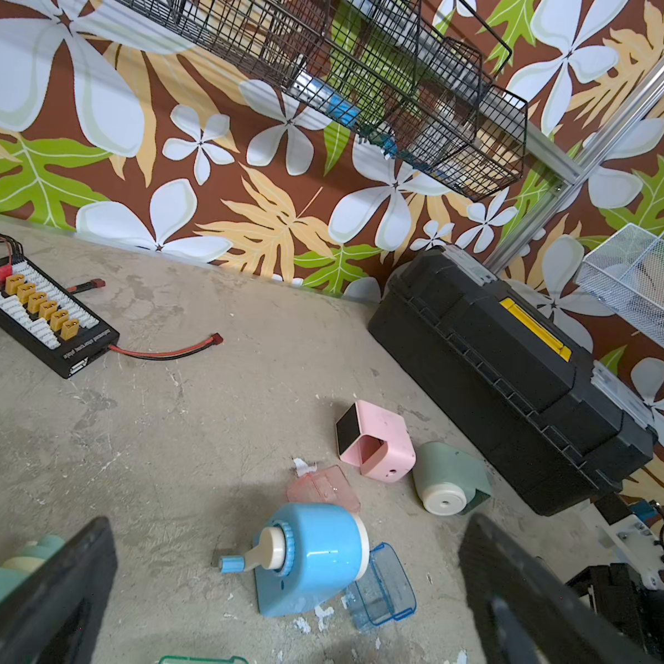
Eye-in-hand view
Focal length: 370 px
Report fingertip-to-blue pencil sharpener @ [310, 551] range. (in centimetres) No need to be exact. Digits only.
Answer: 19
